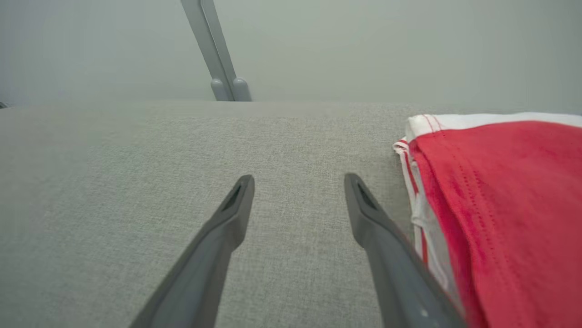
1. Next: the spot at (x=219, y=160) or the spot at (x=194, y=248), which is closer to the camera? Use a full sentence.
Comparing the spot at (x=219, y=160) with the spot at (x=194, y=248), the nearer to the camera is the spot at (x=194, y=248).
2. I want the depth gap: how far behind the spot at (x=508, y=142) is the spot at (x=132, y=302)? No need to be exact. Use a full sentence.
Relative to the spot at (x=508, y=142), the spot at (x=132, y=302) is further back by 2 centimeters.
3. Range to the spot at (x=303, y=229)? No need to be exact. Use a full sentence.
The camera is separated from the spot at (x=303, y=229) by 17 centimeters.
